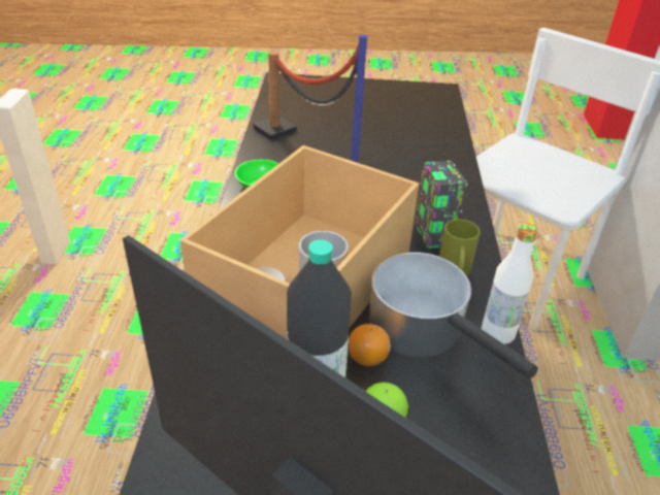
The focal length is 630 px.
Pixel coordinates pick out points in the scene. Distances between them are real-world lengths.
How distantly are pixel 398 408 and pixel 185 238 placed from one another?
0.44 metres

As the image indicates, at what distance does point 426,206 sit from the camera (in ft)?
4.25

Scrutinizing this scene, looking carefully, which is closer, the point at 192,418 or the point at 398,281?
the point at 192,418

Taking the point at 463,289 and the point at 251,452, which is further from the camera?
the point at 463,289

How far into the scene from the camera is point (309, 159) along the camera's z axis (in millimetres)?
1293

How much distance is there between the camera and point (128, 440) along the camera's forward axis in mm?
1773

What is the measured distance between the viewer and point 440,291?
1.17 metres

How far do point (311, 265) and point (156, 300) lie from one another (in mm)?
233

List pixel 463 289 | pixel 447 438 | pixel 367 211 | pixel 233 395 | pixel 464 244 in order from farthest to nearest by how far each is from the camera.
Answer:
1. pixel 367 211
2. pixel 464 244
3. pixel 463 289
4. pixel 447 438
5. pixel 233 395

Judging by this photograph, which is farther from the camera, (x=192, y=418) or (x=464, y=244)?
(x=464, y=244)

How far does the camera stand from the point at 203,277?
1.05 m

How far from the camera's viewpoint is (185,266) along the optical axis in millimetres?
1063

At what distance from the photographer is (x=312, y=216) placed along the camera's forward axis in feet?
4.51

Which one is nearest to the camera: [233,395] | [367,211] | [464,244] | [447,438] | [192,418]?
[233,395]

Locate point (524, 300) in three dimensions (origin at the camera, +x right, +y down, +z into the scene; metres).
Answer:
(0.325, 0.089, 1.051)

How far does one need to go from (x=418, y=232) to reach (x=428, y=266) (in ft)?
0.69

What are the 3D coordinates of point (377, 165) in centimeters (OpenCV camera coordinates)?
(12.0, -20.5, 157.1)

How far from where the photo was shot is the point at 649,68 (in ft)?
6.29

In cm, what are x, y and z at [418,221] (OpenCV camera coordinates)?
(19.1, -5.7, 135.7)

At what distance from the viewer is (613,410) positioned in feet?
6.29

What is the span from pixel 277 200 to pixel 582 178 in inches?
49.96

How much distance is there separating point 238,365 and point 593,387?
1.71 m

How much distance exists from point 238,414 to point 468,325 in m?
0.48
